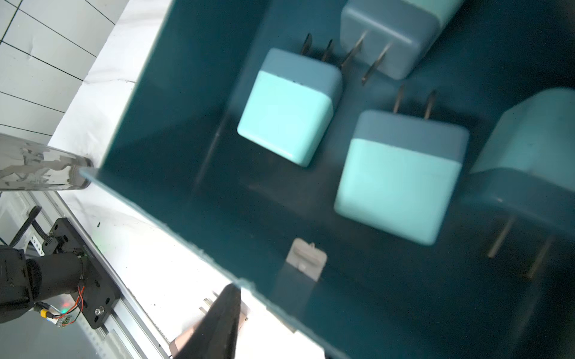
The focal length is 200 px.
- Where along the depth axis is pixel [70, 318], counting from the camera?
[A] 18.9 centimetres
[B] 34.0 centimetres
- [B] 34.0 centimetres
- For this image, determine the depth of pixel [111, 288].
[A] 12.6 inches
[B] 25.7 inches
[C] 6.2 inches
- [A] 12.6 inches
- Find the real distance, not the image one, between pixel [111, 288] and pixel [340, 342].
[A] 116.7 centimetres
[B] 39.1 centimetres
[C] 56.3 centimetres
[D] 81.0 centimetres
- [B] 39.1 centimetres
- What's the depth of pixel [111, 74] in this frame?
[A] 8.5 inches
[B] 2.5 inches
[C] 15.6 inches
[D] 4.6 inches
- [C] 15.6 inches
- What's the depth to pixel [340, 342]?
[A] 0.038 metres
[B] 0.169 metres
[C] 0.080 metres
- [C] 0.080 metres
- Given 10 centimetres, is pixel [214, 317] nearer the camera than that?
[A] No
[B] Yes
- [B] Yes
